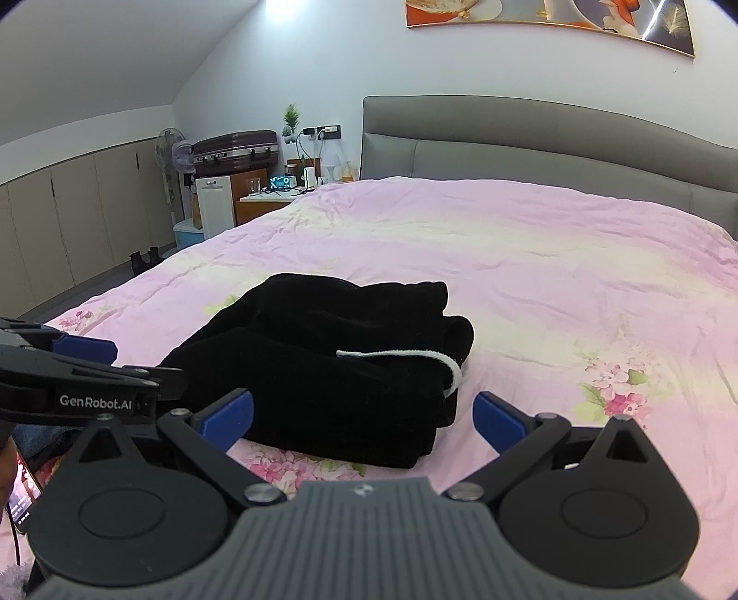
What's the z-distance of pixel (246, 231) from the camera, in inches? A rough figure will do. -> roughly 38 inches
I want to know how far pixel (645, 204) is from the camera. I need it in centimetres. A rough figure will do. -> roughly 83 centimetres
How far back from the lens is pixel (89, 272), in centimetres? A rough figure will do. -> roughly 244 centimetres
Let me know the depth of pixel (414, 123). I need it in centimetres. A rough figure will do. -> roughly 153 centimetres
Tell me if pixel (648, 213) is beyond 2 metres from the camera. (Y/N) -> N
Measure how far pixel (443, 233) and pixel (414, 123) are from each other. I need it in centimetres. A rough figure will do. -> roughly 94 centimetres
